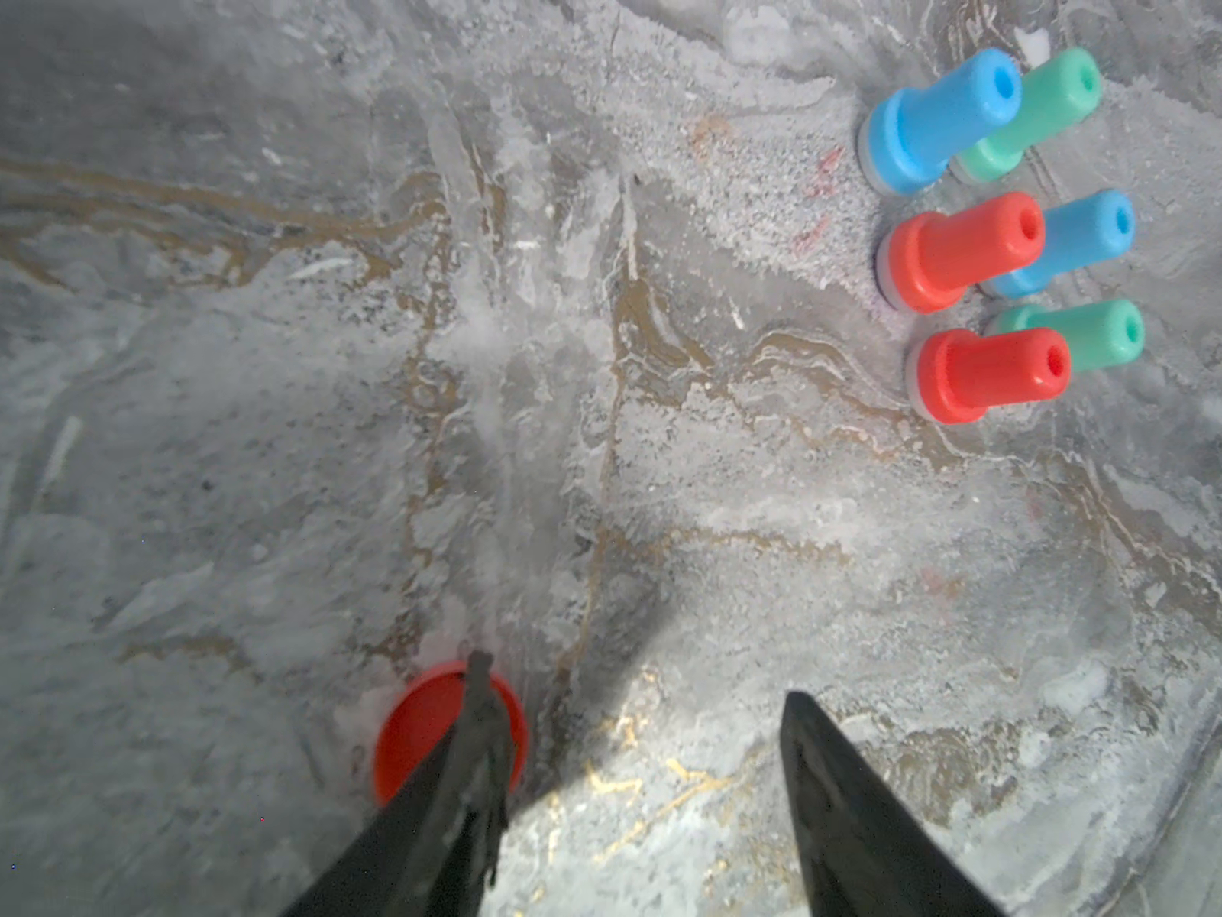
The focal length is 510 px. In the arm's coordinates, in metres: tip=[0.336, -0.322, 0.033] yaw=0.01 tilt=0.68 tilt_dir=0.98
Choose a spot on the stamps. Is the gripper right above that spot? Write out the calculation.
Stamps: pixel (961, 251)
Spot straight below the gripper: (608, 685)
Gap right in the picture ~ 0.088 m
Gap up in the picture ~ 0.096 m
Picture right, in the arm's axes = (cos(yaw), sin(yaw)) = (cos(0.01), sin(0.01)) = (1.000, 0.010)
Picture up, in the arm's axes = (-sin(yaw), cos(yaw)) = (-0.010, 1.000)
Move = gap right * picture right + gap up * picture up = 0.088 * (1.000, 0.010) + 0.096 * (-0.010, 1.000) = (0.087, 0.097) m
Target = tip + move = (0.336, -0.322) + (0.087, 0.097) = (0.423, -0.225) m
Length of the move = sqrt(0.087**2 + 0.097**2) = 0.130 m
Lined up (within 0.02 m)? 0.130 >= 0.02, so no
